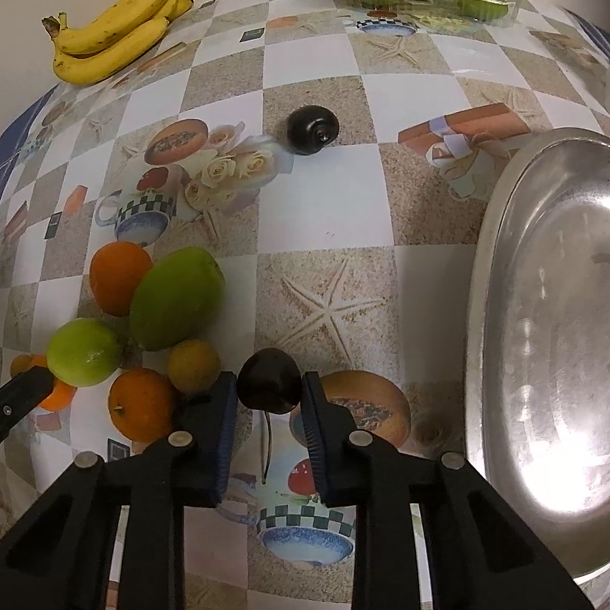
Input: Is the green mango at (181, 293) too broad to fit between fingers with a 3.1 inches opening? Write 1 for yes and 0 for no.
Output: 0
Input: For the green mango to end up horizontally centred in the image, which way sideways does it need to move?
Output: right
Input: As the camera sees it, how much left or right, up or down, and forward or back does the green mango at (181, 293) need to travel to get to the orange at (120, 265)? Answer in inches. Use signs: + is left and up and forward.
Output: (1.5, 0.6, 0.6)
